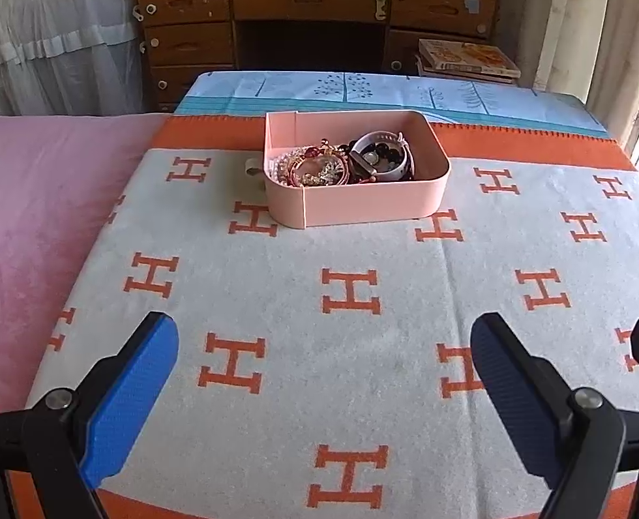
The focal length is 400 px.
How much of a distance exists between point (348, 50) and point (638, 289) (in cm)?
130.3

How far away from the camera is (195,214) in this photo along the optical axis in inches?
15.27

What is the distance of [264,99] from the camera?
0.535m

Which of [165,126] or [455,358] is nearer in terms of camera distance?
[455,358]

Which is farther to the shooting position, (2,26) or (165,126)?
(2,26)

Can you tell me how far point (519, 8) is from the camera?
0.887 m

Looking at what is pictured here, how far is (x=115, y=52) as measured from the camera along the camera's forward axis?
1150mm

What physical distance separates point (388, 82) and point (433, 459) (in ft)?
1.736

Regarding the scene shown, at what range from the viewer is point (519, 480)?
22.3 centimetres

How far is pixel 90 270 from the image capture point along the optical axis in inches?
13.37

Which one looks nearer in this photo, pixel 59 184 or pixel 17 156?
pixel 59 184

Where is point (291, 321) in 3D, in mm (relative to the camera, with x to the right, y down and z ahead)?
(-22, 49, 312)

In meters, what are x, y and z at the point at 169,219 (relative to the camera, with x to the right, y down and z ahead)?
(-0.151, -0.037, 0.384)

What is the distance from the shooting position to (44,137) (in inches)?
27.91

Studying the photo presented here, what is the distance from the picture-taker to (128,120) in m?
0.733

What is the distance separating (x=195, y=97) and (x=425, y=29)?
85.6cm

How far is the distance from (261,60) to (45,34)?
855 millimetres
